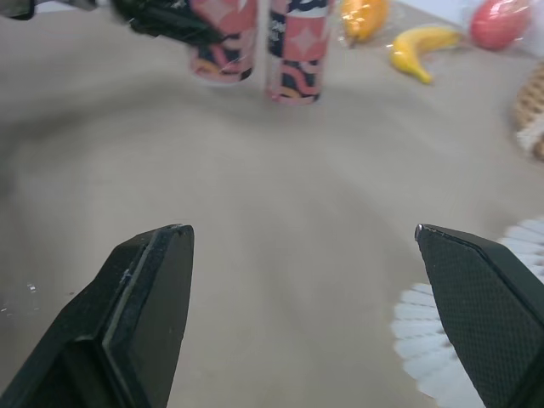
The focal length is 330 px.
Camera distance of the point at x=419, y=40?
18.9 inches.
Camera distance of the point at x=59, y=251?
8.9 inches.
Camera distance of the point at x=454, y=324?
3.2 inches.
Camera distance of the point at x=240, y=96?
15.1 inches.
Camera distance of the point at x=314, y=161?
12.0 inches.
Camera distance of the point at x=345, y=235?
9.5 inches.
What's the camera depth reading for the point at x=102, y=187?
10.7 inches.
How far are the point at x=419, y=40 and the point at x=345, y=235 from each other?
15.3 inches.
